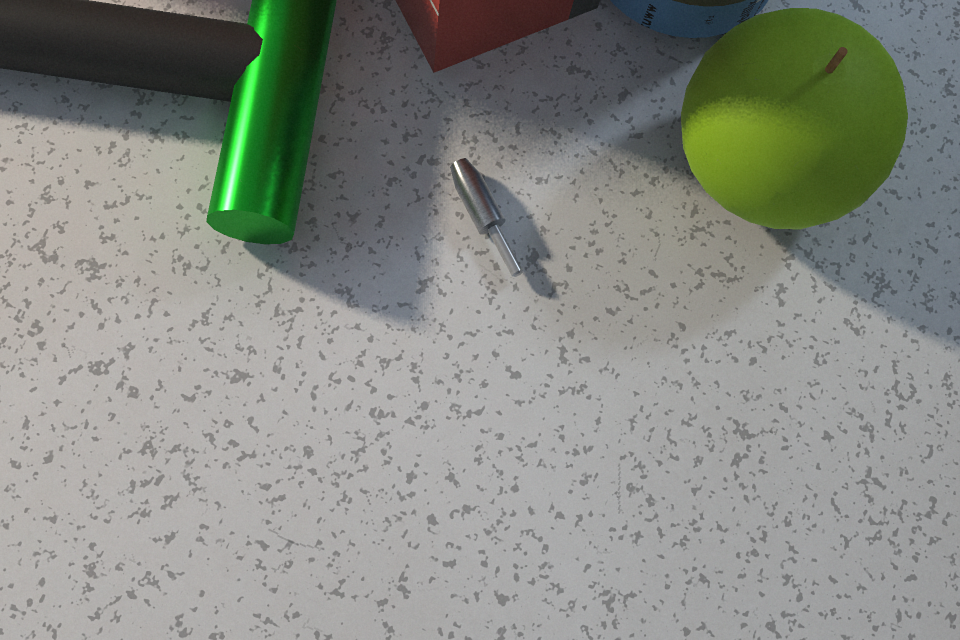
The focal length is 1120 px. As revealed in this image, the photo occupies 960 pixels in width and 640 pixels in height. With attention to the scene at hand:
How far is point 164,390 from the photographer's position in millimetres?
338

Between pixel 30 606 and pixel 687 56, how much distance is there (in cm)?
27.2

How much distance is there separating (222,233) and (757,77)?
0.551ft

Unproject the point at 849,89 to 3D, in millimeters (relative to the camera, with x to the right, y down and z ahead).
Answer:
(105, -65, 317)

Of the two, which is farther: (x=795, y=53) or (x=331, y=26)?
(x=331, y=26)

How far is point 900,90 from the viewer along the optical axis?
328 millimetres

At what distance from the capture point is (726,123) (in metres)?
0.33

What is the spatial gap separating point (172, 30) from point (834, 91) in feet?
0.65

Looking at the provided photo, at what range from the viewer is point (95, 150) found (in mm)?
359

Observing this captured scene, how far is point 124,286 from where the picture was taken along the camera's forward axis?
347mm

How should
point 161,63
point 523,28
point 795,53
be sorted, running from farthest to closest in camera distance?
1. point 523,28
2. point 161,63
3. point 795,53

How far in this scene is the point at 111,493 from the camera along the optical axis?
1.076 feet

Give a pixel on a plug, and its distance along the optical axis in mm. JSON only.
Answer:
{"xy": [483, 209], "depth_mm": 354}

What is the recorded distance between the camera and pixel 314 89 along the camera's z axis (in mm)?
351

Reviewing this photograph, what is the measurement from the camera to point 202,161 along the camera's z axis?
36.1cm

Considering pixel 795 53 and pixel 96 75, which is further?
pixel 96 75

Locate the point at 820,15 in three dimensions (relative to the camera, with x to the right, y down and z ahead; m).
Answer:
(0.100, -0.090, 0.329)

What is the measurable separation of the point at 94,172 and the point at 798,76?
218mm
